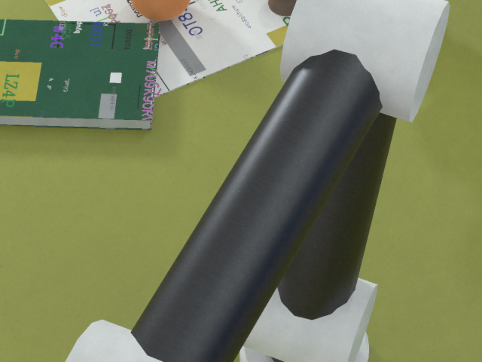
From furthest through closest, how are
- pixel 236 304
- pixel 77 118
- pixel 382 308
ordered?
pixel 77 118 → pixel 382 308 → pixel 236 304

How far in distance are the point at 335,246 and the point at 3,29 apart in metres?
0.612

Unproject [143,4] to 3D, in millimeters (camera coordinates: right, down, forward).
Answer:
(-119, -215, 1444)

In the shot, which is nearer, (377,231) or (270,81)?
(377,231)

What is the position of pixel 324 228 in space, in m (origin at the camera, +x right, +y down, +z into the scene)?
(0.072, 0.041, 1.019)

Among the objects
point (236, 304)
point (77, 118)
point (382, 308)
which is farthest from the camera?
point (77, 118)

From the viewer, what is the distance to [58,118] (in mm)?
1376

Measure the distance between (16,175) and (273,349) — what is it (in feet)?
1.327

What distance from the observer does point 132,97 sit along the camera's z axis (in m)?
1.390

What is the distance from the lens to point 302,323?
109.1 centimetres

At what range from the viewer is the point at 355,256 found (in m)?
1.052

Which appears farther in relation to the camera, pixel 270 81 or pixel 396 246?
pixel 270 81

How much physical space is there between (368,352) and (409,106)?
14.30 inches

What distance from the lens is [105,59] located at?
1.425 metres

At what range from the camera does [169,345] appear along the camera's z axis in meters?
0.824

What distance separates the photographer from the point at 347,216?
3.316ft

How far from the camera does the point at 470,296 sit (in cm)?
126.1

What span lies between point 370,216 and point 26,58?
0.565 meters

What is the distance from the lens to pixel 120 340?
0.832 meters

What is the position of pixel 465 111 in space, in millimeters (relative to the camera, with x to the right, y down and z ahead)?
(268, -82, 1411)

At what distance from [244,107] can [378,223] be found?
22.2 cm

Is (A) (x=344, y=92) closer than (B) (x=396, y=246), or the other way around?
(A) (x=344, y=92)

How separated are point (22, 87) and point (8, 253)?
0.219 m
